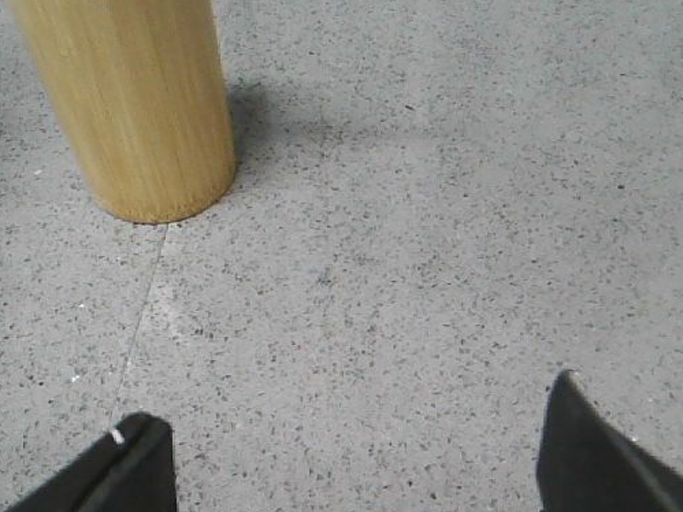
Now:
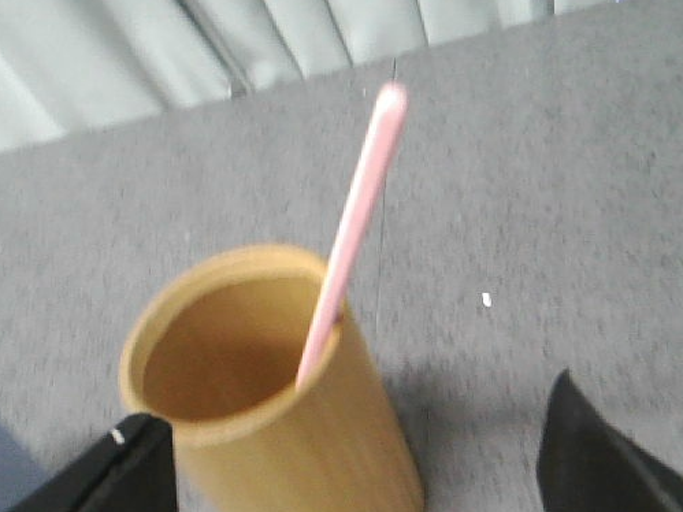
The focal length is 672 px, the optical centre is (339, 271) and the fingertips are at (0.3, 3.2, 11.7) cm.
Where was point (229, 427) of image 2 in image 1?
out of view
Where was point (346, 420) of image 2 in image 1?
[184, 29]
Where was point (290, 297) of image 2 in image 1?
out of view
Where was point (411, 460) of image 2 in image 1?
[229, 119]
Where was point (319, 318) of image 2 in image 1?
out of view
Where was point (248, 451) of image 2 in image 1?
[96, 13]
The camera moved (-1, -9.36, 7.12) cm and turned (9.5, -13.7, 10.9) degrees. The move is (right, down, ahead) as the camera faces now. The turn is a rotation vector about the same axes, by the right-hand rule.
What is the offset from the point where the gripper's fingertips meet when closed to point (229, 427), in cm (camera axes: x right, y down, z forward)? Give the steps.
Same point in image 1: out of view, so can't triangulate
Depth by eye ≈ 20.3 cm
Right of the camera = (x − centre x) × depth ÷ focal length = (229 − 339) × 20.3 ÷ 672 = -3.3 cm
Down from the camera = (y − centre y) × depth ÷ focal length = (427 − 271) × 20.3 ÷ 672 = 4.7 cm
Offset = (right, down, depth) − fingertips = (-3.3, 4.7, 20.3) − (0.3, 3.2, 11.7) = (-3.6, 1.5, 8.6) cm
Would closing now pinch that exact spot? no
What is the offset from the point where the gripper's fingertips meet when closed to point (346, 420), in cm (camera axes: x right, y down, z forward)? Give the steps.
Same point in image 1: (184, 29)
Lens distortion: small
Without the rotation = (184, 29) rotated by (-9.5, 13.7, -10.9) degrees = (320, 170)
Parallax in y = 170 − 420 = -250 px
Pixels from centre = 170 − 271 = -101 px
Depth = (focal length × move down − pixels from centre × move ahead) ÷ parallax = (672 × (-9.36) − (-101) × 7.12) ÷ (-250) = (-6289.92 − (-719.12)) ÷ (-250) = -5570.8 ÷ (-250) = 22.3 cm
Right of the camera = (x − centre x) × depth ÷ focal length = (346 − 339) × 22.3 ÷ 672 = 0.2 cm
Down from the camera = (y − centre y) × depth ÷ focal length = (420 − 271) × 22.3 ÷ 672 = 4.9 cm
Offset = (right, down, depth) − fingertips = (0.2, 4.9, 22.3) − (0.3, 3.2, 11.7) = (-0.1, 1.7, 10.6) cm
Would closing now pinch that exact spot? no
